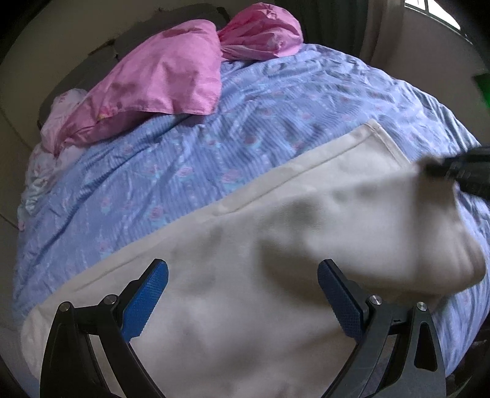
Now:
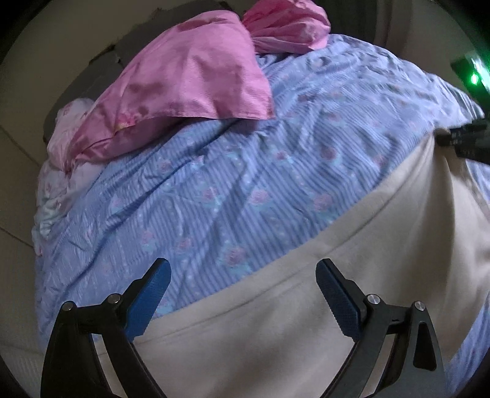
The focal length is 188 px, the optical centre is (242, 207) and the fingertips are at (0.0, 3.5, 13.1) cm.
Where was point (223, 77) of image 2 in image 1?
[182, 81]
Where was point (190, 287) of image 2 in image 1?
[124, 234]
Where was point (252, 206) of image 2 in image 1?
[178, 177]
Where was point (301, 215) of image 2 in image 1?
[210, 184]
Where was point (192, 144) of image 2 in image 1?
[150, 133]
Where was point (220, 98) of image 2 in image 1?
[177, 97]
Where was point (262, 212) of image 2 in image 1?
[183, 182]
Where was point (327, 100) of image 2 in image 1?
[267, 99]
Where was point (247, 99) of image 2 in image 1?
[196, 99]
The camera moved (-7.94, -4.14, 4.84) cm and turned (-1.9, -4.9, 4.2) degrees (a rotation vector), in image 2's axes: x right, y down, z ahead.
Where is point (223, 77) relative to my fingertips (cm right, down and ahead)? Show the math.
Match in image 1: (182, 81)
Lens distortion: too large to triangulate
Estimated depth ≈ 24.1 cm
Right of the camera ≈ -3.0 cm
Down from the camera ≈ -20.1 cm
From the fingertips = (right, down, depth) - fingertips = (-3.0, -20.1, 24.1) - (0.0, 3.5, 13.1) = (-3.0, -23.6, 11.0) cm
Between the fingers? no
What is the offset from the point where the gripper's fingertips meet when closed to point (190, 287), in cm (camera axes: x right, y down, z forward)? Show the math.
Match in image 1: (124, 234)
Lens distortion: large, but it has little effect on this depth
Corrected for the turn = (124, 234) rotated by (1.9, 4.9, -4.2) degrees = (148, 234)
Shift in y = 234 - 287 = -53 px
Pixels from centre = 234 - 207 = 27 px
Depth = (focal length · move down - pixels from centre · move ahead) / shift = (188 · (-4.14) - 27 · 4.84) / (-53) = (-778.32 - 130.68) / (-53) = -909 / (-53) = 17.2 cm
Right of the camera ≈ -5.2 cm
Down from the camera ≈ 8.0 cm
From the fingertips = (right, down, depth) - fingertips = (-5.2, 8.0, 17.2) - (0.0, 3.5, 13.1) = (-5.2, 4.5, 4.1) cm
Between the fingers? no
